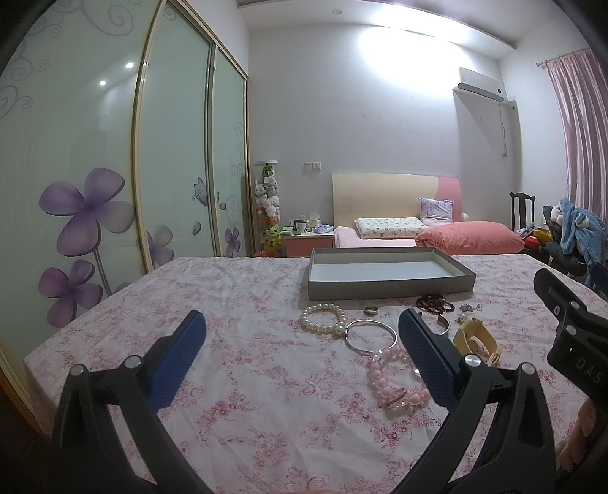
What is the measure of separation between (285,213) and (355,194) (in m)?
0.761

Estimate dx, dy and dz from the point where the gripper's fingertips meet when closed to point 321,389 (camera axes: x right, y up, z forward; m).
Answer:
(0.019, -0.108, 0.075)

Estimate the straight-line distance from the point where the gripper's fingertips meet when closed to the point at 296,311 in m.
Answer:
0.241

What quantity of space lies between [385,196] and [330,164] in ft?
2.163

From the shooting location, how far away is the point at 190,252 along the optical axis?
136.4 cm

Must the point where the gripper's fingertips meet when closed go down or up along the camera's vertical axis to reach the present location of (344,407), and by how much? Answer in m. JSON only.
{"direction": "down", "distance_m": 0.115}

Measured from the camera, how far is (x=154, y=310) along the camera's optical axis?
352 mm

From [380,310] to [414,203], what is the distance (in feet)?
7.371

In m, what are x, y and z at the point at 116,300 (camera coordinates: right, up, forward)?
(-0.402, -0.112, 0.372)

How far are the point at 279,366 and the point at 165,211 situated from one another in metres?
1.164

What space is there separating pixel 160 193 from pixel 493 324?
1.361 meters

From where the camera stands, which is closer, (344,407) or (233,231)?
(344,407)

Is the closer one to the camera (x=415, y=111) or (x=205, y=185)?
(x=205, y=185)

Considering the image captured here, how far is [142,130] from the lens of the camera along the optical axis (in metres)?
0.810

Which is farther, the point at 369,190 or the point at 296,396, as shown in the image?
the point at 369,190

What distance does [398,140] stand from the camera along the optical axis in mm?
2180

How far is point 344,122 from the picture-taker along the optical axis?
86.19 inches

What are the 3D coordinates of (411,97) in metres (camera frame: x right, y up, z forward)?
(1.219, 1.703, 2.028)

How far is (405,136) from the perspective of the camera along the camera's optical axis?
2161mm

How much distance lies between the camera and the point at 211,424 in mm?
154

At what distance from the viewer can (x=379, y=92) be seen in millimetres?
2058

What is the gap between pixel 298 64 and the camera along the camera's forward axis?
204.5 centimetres

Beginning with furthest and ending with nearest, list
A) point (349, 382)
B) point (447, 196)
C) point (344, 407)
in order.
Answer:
point (447, 196)
point (349, 382)
point (344, 407)

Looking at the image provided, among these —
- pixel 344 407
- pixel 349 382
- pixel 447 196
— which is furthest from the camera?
pixel 447 196

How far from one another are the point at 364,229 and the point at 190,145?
5.022ft

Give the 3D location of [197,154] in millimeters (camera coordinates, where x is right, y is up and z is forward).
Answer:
(-724, 635, 1382)

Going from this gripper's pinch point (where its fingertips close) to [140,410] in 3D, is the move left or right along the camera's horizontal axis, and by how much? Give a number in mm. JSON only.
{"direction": "left", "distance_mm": 45}
